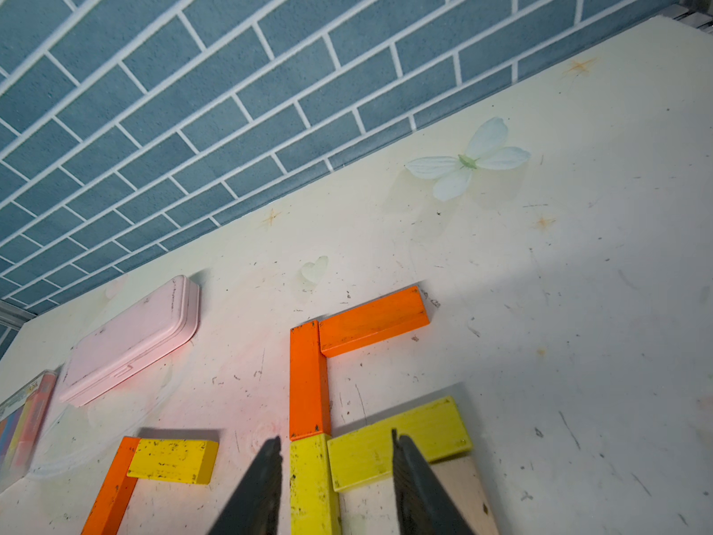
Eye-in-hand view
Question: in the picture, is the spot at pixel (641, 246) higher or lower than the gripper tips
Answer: In the picture, the spot at pixel (641, 246) appears higher than the gripper tips.

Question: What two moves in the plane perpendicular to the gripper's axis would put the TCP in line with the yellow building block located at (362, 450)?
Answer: The in-plane displacement from the gripper axis to the yellow building block located at (362, 450) amounts to 2 centimeters right and 9 centimeters down.

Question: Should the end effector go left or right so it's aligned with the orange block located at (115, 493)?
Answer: I'm going with left.

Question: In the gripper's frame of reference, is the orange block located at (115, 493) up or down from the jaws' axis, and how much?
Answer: The TCP, moving up or down in the gripper frame to center on the orange block located at (115, 493), needs to go 20 centimeters down.

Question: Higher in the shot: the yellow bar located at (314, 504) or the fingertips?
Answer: The fingertips are higher in the shot.

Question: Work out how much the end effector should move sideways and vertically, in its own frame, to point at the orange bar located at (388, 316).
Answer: To line the gripper up with the orange bar located at (388, 316) in its own frame, it should move 5 centimeters right and 5 centimeters down.

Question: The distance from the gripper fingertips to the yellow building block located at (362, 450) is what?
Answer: Around 12 centimeters to the yellow building block located at (362, 450).

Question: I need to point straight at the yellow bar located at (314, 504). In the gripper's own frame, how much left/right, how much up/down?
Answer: To center the yellow bar located at (314, 504) on the tool axis, the gripper moves 1 centimeter left and 12 centimeters down.

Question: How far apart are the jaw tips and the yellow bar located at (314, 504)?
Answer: The fingertips are 13 centimeters from the yellow bar located at (314, 504).

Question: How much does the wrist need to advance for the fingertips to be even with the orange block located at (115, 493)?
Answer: Approximately 10 centimeters.

